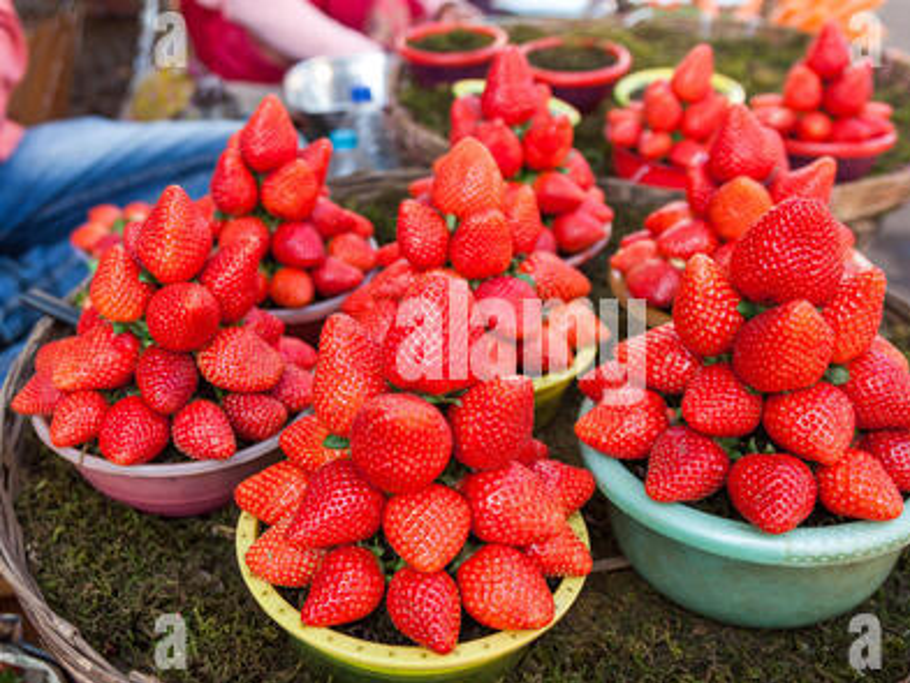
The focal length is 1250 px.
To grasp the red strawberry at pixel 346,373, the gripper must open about 2.8 centimetres.
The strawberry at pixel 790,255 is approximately 4.5 centimetres in width.
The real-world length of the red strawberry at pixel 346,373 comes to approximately 4.8 centimetres.
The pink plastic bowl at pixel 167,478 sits 61.4 centimetres from the camera.
